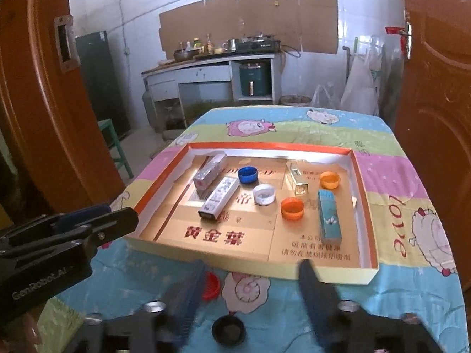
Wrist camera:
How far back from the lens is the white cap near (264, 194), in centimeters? 30.1cm.
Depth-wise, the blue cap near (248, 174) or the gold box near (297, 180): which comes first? The gold box.
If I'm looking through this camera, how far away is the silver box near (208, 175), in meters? 0.330m.
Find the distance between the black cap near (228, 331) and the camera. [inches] 6.8in.
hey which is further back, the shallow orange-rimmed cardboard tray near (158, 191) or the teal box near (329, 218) The shallow orange-rimmed cardboard tray.
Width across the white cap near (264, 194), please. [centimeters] 3.2cm.
